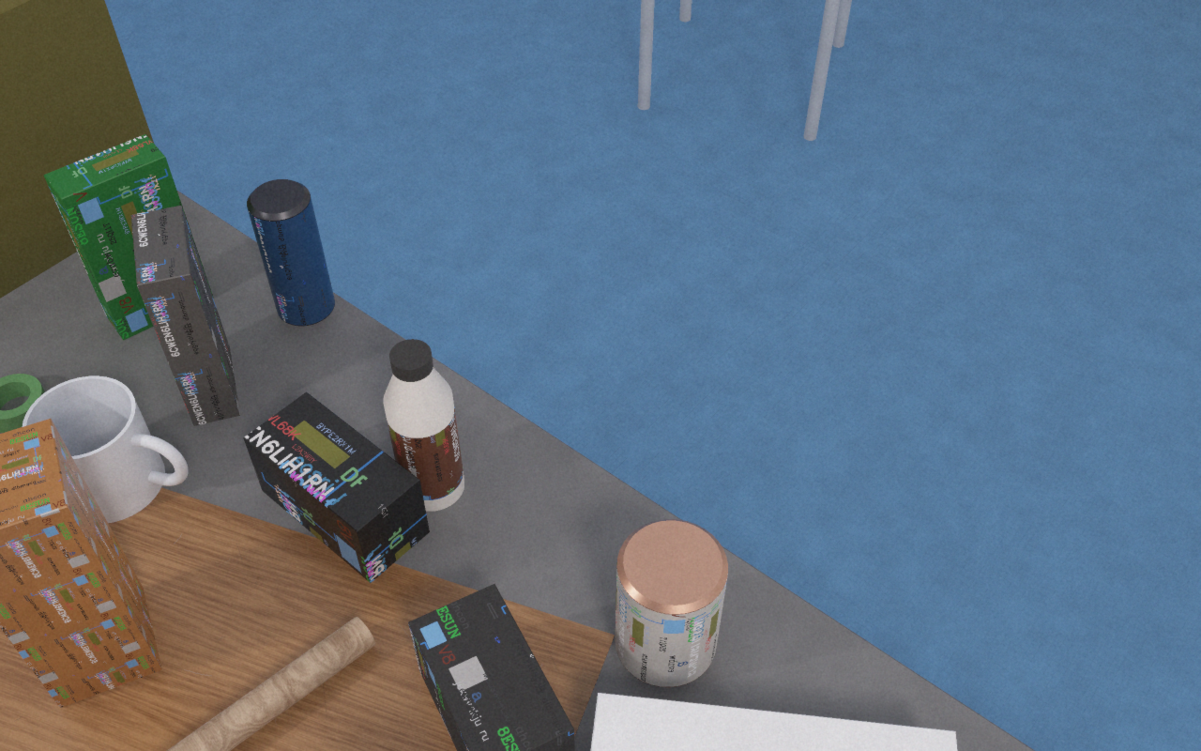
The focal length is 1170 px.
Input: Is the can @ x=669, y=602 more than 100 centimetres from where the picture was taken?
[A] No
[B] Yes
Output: [A]
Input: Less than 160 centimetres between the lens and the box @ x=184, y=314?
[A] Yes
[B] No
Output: [A]
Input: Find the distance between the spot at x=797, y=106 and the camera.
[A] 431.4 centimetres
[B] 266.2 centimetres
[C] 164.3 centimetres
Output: [B]
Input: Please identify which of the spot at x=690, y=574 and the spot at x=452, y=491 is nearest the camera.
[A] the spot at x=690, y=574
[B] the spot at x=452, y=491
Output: [A]
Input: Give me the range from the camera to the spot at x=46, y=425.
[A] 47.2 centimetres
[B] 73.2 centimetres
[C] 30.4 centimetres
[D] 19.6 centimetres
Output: [B]
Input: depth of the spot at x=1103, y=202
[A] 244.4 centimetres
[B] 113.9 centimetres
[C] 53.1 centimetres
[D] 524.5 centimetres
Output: [A]
